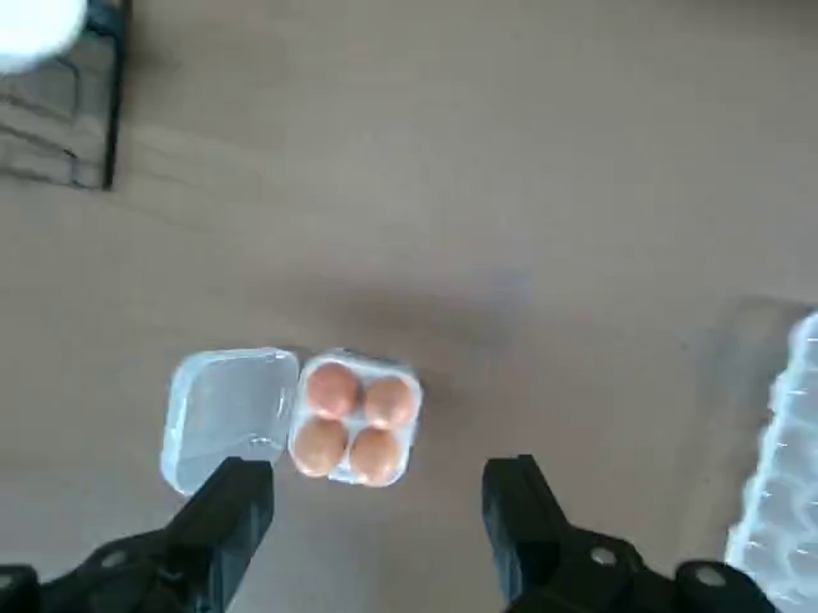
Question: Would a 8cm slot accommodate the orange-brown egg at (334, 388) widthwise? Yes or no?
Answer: yes

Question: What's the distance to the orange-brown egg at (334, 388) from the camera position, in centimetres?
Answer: approx. 38.7cm

